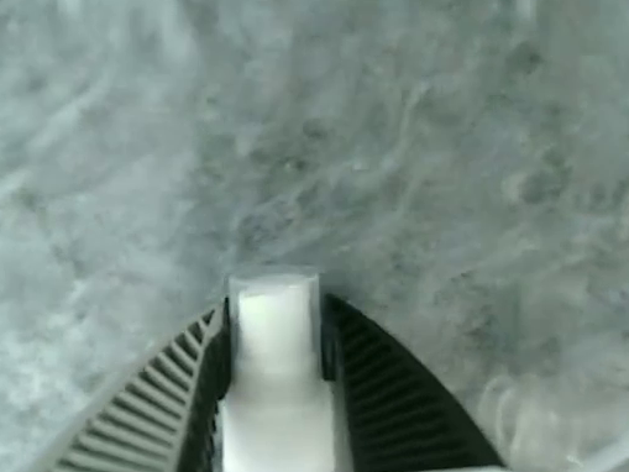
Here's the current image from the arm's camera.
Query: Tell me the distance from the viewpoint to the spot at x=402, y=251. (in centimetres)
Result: About 12.0 centimetres
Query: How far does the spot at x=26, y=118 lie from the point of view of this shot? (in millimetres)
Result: About 108 millimetres
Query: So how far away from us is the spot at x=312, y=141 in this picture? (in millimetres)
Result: About 112 millimetres
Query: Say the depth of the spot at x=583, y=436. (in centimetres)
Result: About 13.6 centimetres
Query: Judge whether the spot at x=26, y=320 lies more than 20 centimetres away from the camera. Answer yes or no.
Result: No
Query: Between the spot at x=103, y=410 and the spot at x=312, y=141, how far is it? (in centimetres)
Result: About 6.3 centimetres
